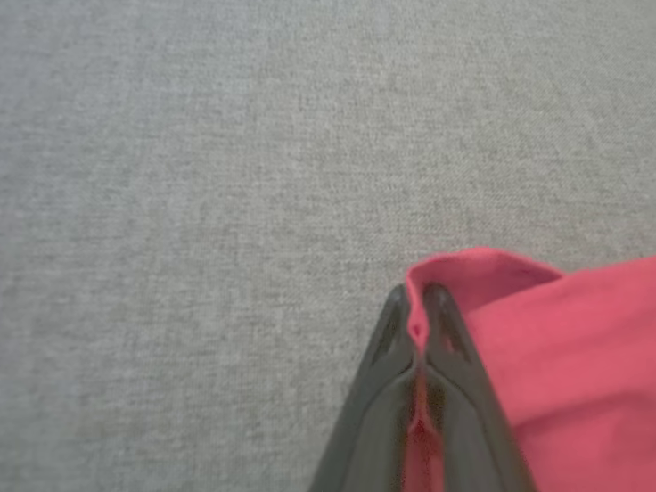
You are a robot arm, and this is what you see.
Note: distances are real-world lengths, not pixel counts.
The distance of the spot at pixel 245,471 from the spot at pixel 297,471 is about 1.0 cm.
The distance of the spot at pixel 568,359 from the spot at pixel 655,77 is about 13.8 cm.
The distance of the spot at pixel 69,5 from the spot at pixel 599,118 is about 18.1 cm.
Looking through the camera, the spot at pixel 169,314 is about 10.4 cm away.
